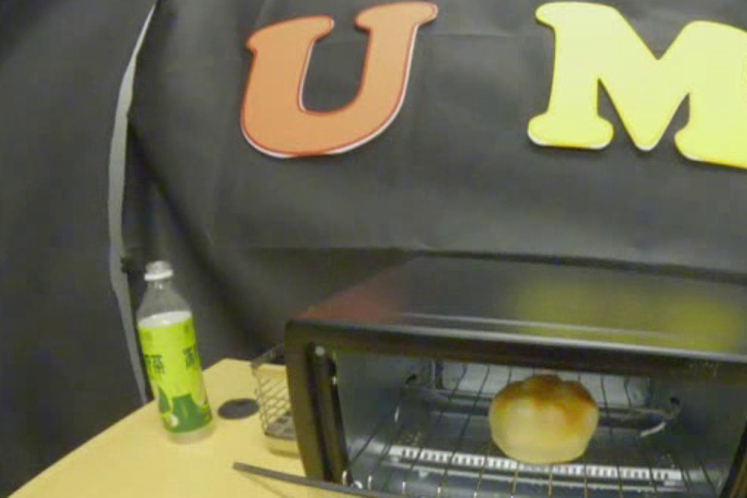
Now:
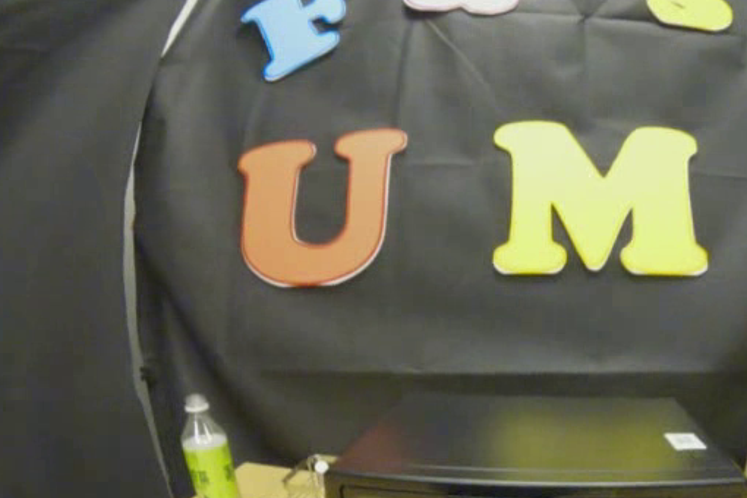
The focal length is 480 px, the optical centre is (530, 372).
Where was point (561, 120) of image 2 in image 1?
[612, 5]
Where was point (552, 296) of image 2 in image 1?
[595, 174]
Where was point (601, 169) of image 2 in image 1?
[655, 51]
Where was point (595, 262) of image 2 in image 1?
[645, 142]
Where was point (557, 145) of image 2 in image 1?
[607, 25]
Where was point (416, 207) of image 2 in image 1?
[442, 75]
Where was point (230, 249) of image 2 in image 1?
[228, 123]
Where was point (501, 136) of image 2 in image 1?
[544, 13]
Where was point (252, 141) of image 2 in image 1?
[265, 21]
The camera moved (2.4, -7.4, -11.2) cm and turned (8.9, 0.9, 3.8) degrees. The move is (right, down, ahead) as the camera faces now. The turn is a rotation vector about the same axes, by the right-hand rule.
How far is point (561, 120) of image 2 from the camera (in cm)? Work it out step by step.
In image 1: (612, 5)
Lens distortion: too large to triangulate
Depth by eye: about 72.1 cm
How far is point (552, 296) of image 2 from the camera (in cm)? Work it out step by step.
In image 1: (595, 174)
Lens distortion: too large to triangulate
Depth by eye: about 72.7 cm
